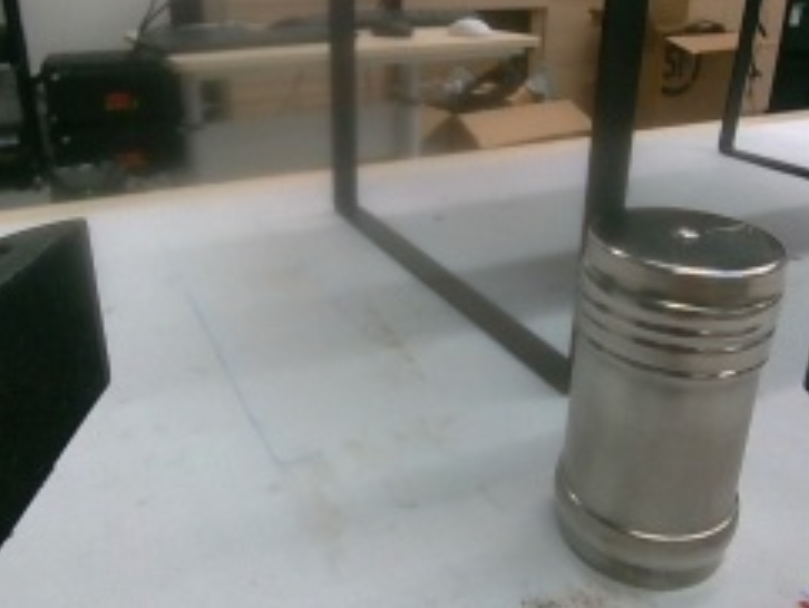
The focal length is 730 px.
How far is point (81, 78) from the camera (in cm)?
249.0
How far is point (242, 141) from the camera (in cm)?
178.4
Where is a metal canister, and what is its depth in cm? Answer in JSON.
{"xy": [683, 268], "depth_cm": 14.1}
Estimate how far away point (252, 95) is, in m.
2.381
